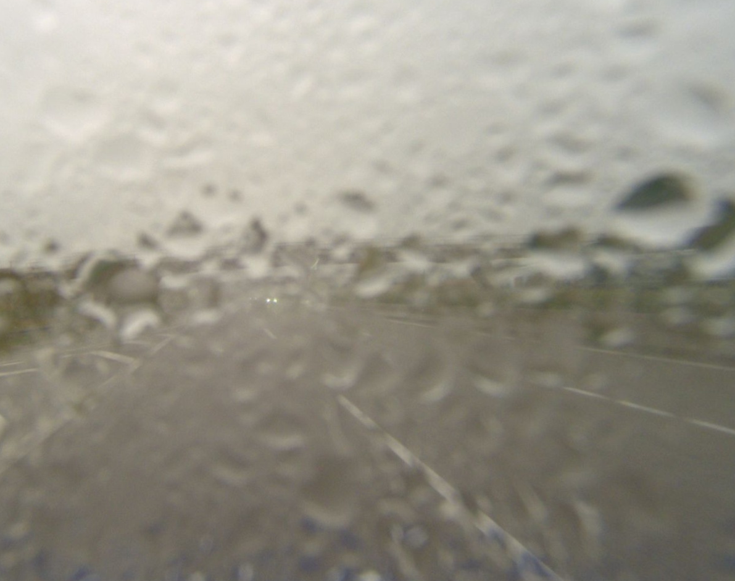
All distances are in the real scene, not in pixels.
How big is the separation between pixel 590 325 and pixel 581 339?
46 centimetres

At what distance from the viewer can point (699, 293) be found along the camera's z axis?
15179mm

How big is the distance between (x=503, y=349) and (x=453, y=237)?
59506mm

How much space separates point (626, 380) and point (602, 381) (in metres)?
0.35

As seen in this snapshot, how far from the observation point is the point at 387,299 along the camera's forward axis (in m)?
38.5

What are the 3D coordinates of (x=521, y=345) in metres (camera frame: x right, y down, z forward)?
(4.01, 1.57, 17.44)

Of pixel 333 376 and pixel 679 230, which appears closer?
pixel 333 376

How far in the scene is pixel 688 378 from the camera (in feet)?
37.1

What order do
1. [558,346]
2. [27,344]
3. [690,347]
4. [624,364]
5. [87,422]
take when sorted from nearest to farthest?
[87,422] → [624,364] → [690,347] → [558,346] → [27,344]

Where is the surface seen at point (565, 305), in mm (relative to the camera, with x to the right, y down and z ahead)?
(5689, 488, 19403)

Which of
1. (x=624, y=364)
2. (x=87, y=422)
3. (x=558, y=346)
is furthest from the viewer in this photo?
(x=558, y=346)

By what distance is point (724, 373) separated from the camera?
38.5 ft

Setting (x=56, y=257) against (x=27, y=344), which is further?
(x=56, y=257)

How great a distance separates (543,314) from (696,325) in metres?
6.01

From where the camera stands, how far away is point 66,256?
209ft

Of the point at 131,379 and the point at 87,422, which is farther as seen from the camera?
the point at 131,379

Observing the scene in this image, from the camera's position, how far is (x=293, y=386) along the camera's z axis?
993 cm

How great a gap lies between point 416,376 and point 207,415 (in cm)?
469

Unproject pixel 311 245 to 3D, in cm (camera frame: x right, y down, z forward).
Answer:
(-833, -614, 7698)

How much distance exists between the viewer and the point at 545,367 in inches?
510

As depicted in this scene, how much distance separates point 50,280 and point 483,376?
67883 millimetres

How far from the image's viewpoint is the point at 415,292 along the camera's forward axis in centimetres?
3521

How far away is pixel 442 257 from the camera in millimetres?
75696
